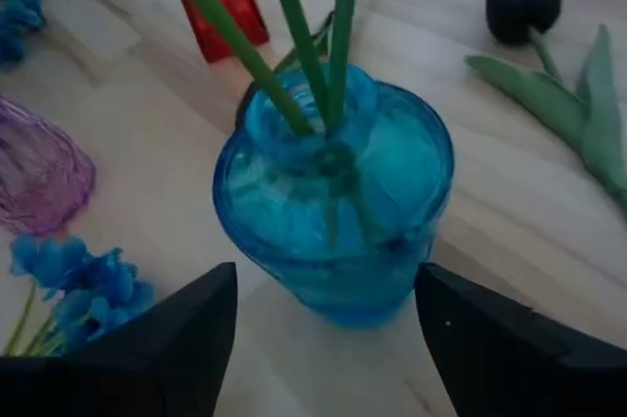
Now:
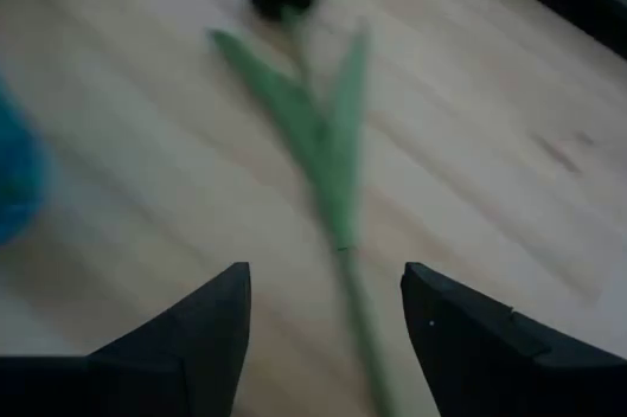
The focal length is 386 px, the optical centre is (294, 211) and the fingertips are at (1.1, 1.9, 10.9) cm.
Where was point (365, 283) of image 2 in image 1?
out of view
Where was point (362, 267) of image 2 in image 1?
out of view
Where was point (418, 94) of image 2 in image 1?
out of view
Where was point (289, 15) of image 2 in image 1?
[536, 35]
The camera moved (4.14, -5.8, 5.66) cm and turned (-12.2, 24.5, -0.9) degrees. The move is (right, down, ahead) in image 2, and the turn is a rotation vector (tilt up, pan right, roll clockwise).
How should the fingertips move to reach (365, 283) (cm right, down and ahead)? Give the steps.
Match in image 1: out of view, so can't triangulate
Depth by eye ≈ 13.7 cm
Right of the camera = (x - centre x) * depth / focal length = (365 - 294) * 13.7 / 386 = 2.5 cm
Down from the camera = (y - centre y) * depth / focal length = (283 - 211) * 13.7 / 386 = 2.6 cm
From the fingertips = (right, down, depth) - fingertips = (2.5, 2.6, 13.7) - (1.1, 1.9, 10.9) = (1.4, 0.7, 2.8) cm
Between the fingers? no
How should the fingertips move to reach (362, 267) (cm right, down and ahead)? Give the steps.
Match in image 1: out of view, so can't triangulate
Depth by eye ≈ 13.9 cm
Right of the camera = (x - centre x) * depth / focal length = (362 - 294) * 13.9 / 386 = 2.4 cm
Down from the camera = (y - centre y) * depth / focal length = (267 - 211) * 13.9 / 386 = 2.0 cm
From the fingertips = (right, down, depth) - fingertips = (2.4, 2.0, 13.9) - (1.1, 1.9, 10.9) = (1.3, 0.1, 3.0) cm
Between the fingers? no
